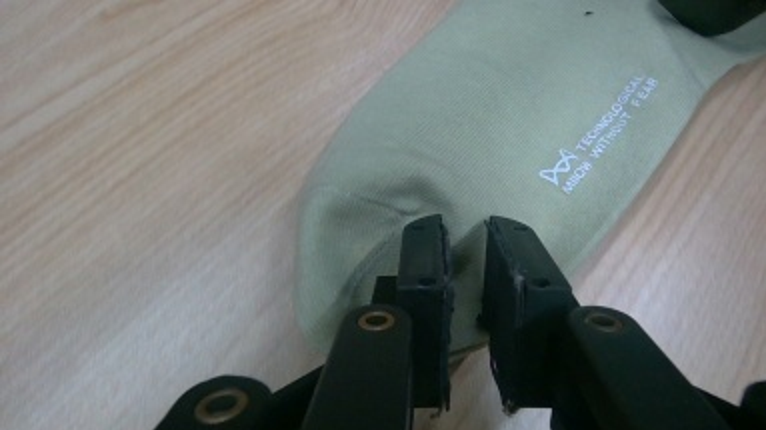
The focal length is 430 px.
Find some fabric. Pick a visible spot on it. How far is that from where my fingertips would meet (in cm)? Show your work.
Where the fingertips would meet: at (463, 265), depth ~ 11.2 cm
Fabric: at (519, 123), depth ~ 11.0 cm
Forward = object depth - fingertip depth = 11.0 - 11.2 = -0.2 cm
Right of the fingertips ~ 1.4 cm
Down from the fingertips ~ -3.6 cm
Total distance = sqrt(forward**2 + right**2 + down**2) = sqrt((-0.2)**2 + 1.4**2 + (-3.6)**2) = 3.9 cm
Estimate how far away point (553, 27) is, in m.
0.123
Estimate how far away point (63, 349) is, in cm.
10.1
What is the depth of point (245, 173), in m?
0.117
